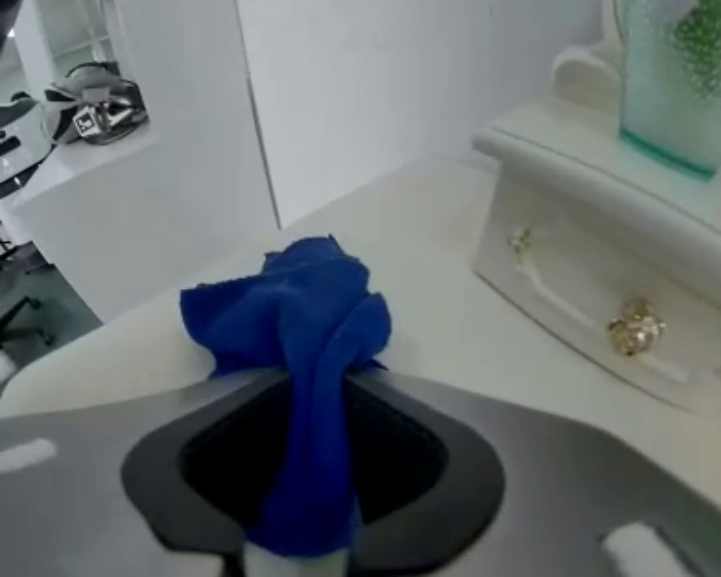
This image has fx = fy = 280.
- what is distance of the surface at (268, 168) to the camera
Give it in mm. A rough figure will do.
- It's about 668 mm away.
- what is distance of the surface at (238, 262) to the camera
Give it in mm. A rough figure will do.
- It's about 192 mm away.
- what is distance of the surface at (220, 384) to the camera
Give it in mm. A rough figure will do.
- It's about 91 mm away.
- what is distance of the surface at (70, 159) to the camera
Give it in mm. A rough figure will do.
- It's about 437 mm away.
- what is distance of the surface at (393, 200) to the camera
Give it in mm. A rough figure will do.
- It's about 242 mm away.
